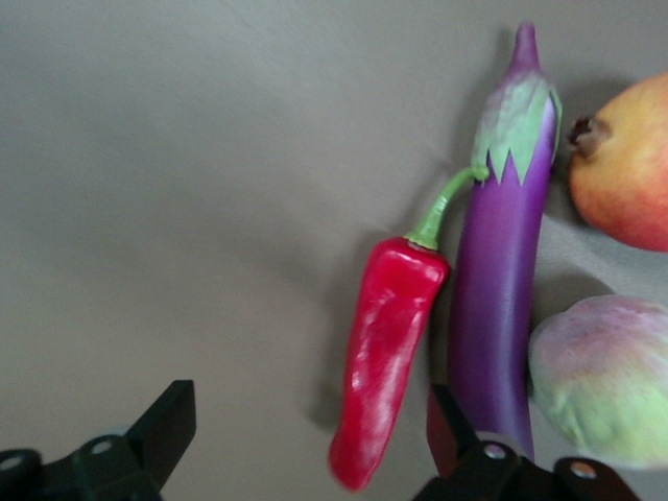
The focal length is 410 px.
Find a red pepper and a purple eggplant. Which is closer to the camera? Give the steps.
Red pepper: pixel (407, 271), depth ≈ 20.3 cm
Purple eggplant: pixel (518, 129), depth ≈ 18.1 cm
Comparison: 18.1 < 20.3
Answer: purple eggplant
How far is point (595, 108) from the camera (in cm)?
20.8
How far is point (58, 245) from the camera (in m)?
0.26
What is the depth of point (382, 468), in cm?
25.4
